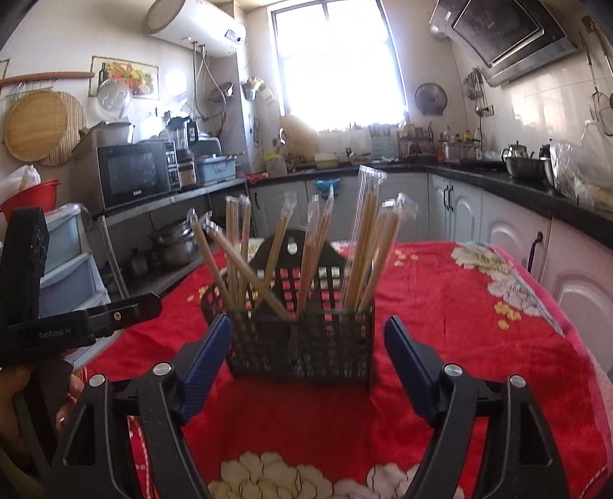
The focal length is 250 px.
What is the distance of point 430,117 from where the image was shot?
168.2 centimetres

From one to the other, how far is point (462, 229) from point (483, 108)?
3.818 ft

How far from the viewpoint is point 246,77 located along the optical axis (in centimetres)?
181.2

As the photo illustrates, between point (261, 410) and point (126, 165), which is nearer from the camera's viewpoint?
point (261, 410)

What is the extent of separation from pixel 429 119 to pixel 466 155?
731mm

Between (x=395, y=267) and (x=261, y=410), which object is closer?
(x=261, y=410)

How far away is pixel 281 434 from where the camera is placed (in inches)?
7.34

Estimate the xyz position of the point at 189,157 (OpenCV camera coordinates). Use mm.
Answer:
(-635, -503, 1179)

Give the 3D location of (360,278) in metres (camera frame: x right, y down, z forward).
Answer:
(0.044, 0.024, 0.201)

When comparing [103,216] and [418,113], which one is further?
[418,113]

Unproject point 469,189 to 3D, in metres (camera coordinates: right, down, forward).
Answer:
(0.626, -0.237, 0.786)

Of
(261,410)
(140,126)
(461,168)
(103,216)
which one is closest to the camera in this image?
(261,410)

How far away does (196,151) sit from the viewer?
151.7 cm

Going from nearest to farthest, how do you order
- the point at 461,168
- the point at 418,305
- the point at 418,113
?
1. the point at 418,305
2. the point at 461,168
3. the point at 418,113

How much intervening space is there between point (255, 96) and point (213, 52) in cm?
60.9

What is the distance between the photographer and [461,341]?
24.9 cm

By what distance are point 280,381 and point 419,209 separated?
152.5cm

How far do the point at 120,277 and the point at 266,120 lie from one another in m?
1.873

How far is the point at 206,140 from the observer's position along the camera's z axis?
156.0 centimetres

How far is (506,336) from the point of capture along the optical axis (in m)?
0.228

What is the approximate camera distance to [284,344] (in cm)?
23.5

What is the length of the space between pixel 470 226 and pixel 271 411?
942 millimetres

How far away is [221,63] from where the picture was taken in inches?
64.40
